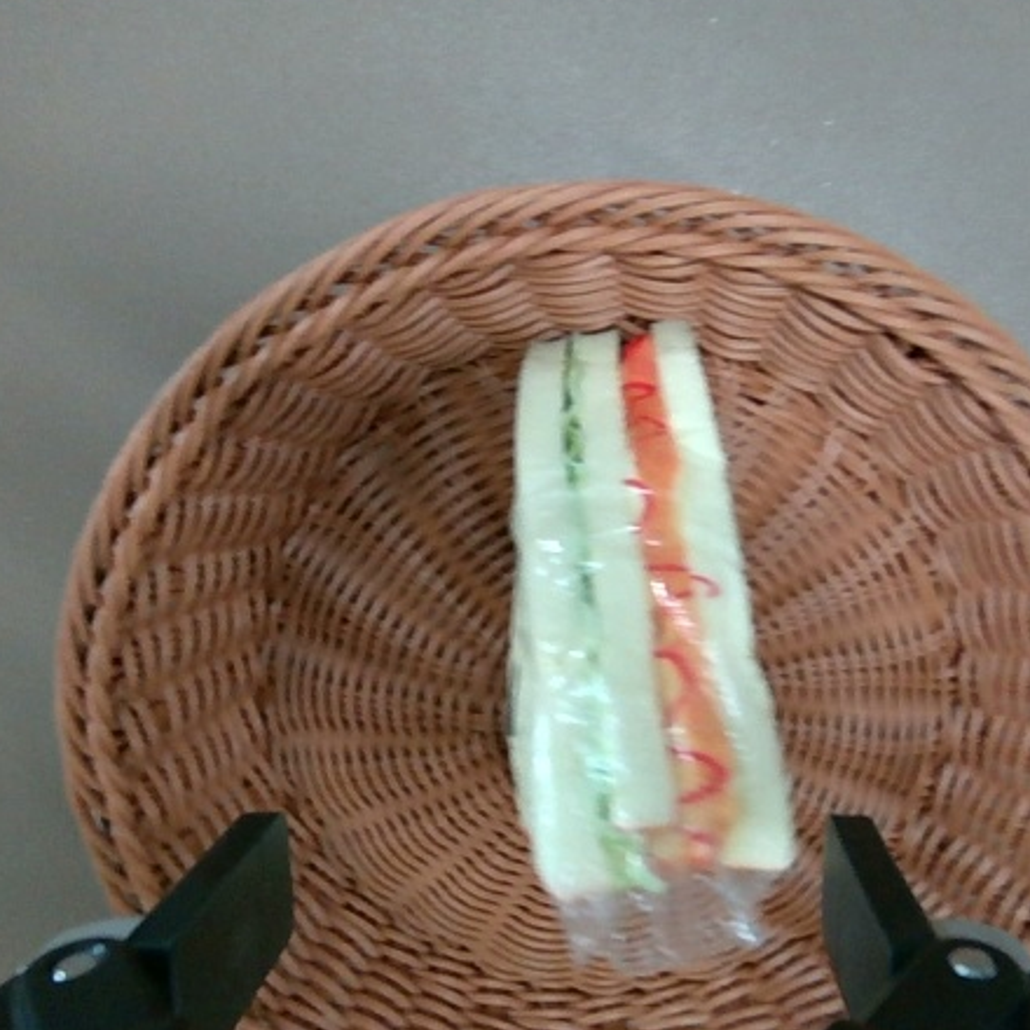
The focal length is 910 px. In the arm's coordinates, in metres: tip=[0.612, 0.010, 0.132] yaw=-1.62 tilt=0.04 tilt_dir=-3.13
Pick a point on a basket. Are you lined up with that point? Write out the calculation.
Basket: pixel (284, 633)
Going straight down, the gripper lands at: (565, 816)
Gap right in the image ≈ -0.095 m
Gap up in the image ≈ -0.001 m
Image right, in the arm's axes = (cos(yaw), sin(yaw)) = (cos(-1.62), sin(-1.62)) = (-0.049, -0.999)
Image up, in the arm's axes = (-sin(yaw), cos(yaw)) = (0.999, -0.049)
Move = gap right * image right + gap up * image up = -0.095 * (-0.049, -0.999) + (-0.001) * (0.999, -0.049) = (0.004, 0.095) m
Goal = tip + move = (0.612, 0.010) + (0.004, 0.095) = (0.616, 0.105) m
Length of the move = sqrt(0.004^2 + 0.095^2) = 0.095 m
Lined up (within 0.02 m)? 0.095 >= 0.02, so no
